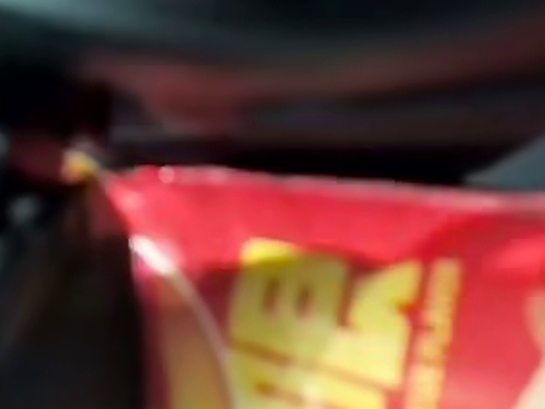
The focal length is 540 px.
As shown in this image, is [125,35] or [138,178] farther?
[138,178]

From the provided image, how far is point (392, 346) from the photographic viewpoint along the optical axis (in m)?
0.08

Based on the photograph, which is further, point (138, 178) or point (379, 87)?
point (138, 178)

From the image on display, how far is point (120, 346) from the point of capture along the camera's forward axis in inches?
3.16

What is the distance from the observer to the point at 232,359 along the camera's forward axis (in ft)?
0.27

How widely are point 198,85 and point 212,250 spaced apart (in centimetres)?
3.0

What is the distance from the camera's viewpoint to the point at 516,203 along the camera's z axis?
0.251ft

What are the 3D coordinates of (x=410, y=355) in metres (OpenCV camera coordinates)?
(0.020, 0.022, 0.076)

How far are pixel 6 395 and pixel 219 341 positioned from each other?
30mm

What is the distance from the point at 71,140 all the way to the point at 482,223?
0.178ft

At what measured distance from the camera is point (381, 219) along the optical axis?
0.08m

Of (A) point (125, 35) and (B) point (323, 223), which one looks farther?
(B) point (323, 223)

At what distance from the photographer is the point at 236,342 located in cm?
8.2

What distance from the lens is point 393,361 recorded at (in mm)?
76

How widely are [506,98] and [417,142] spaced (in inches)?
0.47

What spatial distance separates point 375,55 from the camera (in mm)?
58

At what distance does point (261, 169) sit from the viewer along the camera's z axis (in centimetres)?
7.9

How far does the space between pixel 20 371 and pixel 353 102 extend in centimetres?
4.9

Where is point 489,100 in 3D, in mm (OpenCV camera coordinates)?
(25, -12, 62)

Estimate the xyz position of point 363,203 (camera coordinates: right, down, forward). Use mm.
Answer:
(13, 0, 78)
